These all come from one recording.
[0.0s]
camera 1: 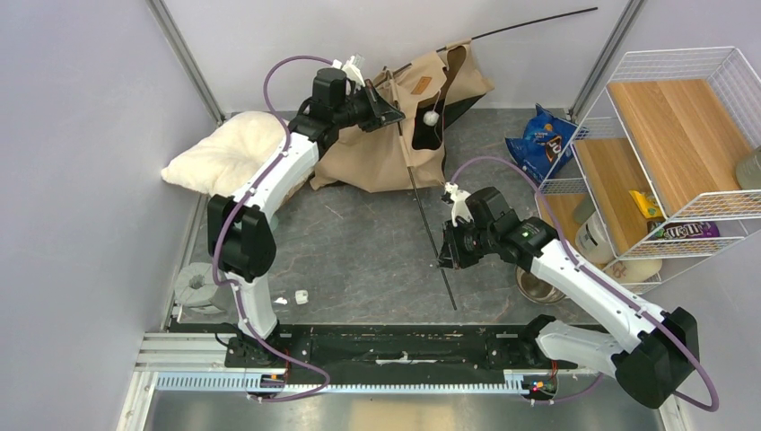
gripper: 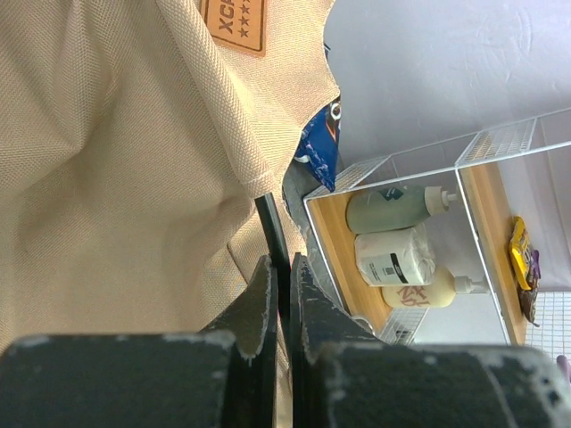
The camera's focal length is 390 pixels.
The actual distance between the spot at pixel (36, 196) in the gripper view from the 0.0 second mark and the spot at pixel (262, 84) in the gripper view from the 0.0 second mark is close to 107 millimeters.
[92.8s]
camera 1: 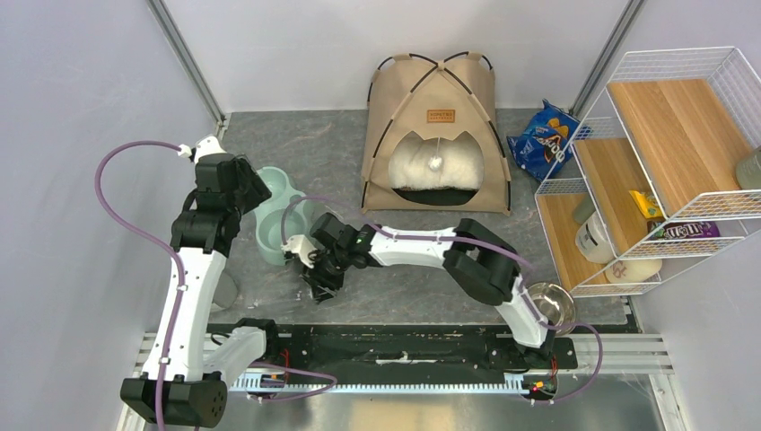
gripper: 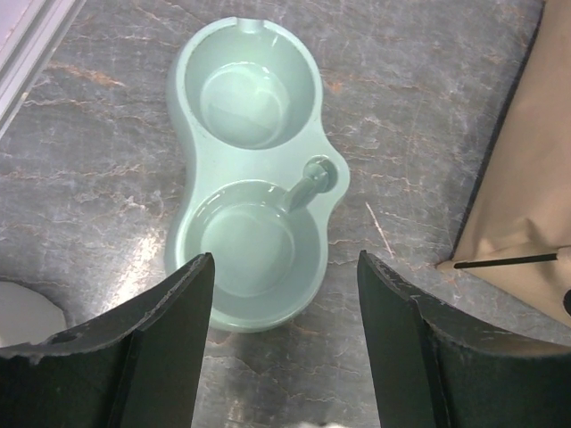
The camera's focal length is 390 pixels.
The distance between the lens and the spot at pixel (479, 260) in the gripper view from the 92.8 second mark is 399 millimeters.
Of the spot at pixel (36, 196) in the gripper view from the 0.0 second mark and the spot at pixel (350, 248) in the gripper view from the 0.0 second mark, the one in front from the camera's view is the spot at pixel (36, 196) in the gripper view from the 0.0 second mark.
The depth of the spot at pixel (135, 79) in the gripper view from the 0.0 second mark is 147 millimeters.
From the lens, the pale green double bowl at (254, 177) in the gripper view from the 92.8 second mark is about 347 millimeters away.
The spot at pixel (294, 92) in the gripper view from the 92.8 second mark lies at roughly 400 millimeters from the camera.
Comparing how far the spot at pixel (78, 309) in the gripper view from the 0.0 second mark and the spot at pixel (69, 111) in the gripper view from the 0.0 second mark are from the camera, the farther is the spot at pixel (78, 309) in the gripper view from the 0.0 second mark.
